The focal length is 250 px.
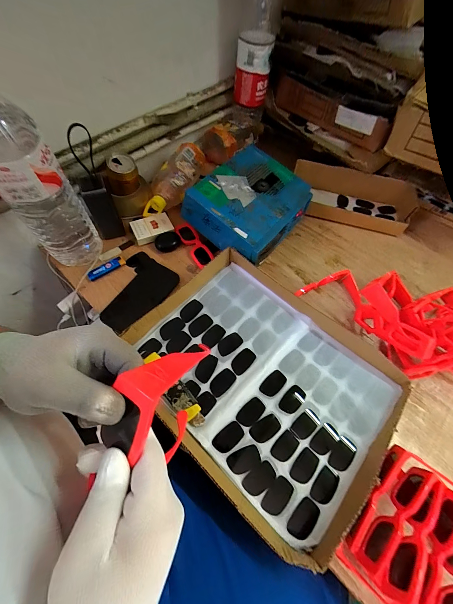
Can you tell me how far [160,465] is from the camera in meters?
0.192

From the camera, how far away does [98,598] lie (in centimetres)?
14.6

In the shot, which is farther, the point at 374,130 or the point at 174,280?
the point at 374,130

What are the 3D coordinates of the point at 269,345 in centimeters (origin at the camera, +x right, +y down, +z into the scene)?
(8.1, 8.1, 47.3)

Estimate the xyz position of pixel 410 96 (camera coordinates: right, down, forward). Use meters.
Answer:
(0.375, -0.419, 0.513)

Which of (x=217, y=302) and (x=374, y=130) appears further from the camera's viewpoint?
(x=374, y=130)

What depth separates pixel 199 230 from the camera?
55.9cm

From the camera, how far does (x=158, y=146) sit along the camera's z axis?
64.4 centimetres

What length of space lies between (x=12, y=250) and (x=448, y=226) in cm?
105.5

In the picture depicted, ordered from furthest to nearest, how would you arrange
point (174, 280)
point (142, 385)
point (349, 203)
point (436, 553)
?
1. point (349, 203)
2. point (174, 280)
3. point (436, 553)
4. point (142, 385)

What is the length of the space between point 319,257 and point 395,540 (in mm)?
496

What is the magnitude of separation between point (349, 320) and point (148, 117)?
0.641 m

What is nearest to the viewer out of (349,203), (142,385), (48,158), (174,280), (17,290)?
(142,385)

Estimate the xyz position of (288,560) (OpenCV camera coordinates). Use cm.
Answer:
(7.1, 29.7, 29.0)

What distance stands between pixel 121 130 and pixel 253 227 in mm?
362

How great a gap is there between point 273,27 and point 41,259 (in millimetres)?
800

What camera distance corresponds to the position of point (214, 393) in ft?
1.398

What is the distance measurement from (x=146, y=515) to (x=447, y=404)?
0.536 metres

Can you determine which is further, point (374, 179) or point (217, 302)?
point (374, 179)

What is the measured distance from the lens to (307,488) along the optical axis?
0.365 metres

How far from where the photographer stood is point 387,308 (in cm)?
44.4

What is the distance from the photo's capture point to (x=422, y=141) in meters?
0.528

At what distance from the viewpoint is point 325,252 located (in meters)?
0.613
